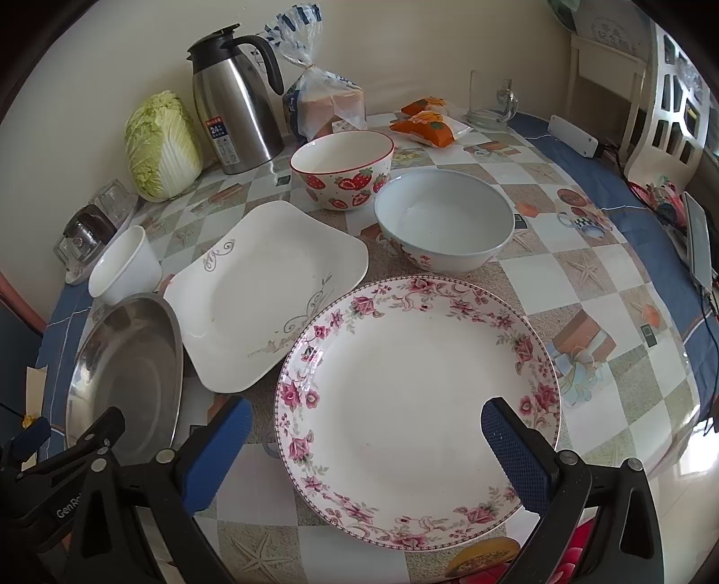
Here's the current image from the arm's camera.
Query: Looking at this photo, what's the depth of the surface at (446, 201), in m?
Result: 0.232 meters.
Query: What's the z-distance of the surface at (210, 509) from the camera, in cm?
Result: 14.4 centimeters.
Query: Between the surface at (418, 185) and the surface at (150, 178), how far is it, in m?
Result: 0.445 meters.
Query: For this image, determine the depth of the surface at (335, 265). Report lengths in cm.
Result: 22.3 centimeters.
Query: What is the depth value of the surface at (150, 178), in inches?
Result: 12.7 inches.
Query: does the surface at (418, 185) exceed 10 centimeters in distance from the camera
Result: Yep.
